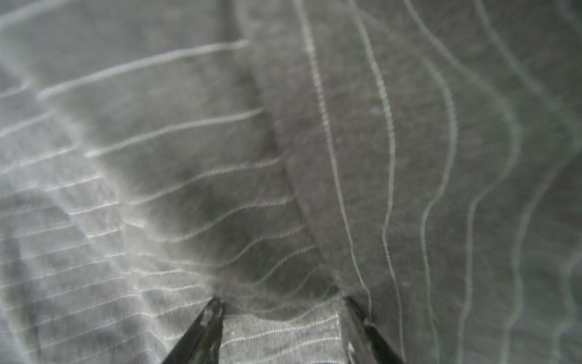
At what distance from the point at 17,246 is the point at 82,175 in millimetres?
42

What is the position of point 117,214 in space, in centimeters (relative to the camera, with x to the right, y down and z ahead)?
(-7.3, 1.3, 8.8)

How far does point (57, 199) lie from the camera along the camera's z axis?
0.09 m

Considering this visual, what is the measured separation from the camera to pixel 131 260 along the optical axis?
95mm

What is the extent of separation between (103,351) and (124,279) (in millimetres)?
38

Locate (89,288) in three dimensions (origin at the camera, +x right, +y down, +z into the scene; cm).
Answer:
(-9.7, 4.8, 10.0)

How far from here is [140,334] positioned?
108 mm

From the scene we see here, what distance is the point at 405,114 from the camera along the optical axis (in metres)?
0.06

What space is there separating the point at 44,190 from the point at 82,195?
0.01m

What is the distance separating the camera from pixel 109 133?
0.06m

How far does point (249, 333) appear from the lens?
0.340ft

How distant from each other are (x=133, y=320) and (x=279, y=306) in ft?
0.25

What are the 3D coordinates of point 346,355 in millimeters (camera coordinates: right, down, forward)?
(21, 62, 86)

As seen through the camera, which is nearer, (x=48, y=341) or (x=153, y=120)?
(x=153, y=120)

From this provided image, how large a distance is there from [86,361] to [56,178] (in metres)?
0.09

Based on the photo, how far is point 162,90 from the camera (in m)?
0.06

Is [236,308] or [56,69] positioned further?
[236,308]

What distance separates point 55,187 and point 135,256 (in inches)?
1.59

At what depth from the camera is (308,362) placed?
10.4cm

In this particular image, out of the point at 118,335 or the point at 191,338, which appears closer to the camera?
the point at 191,338

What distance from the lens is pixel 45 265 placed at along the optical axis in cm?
9.3
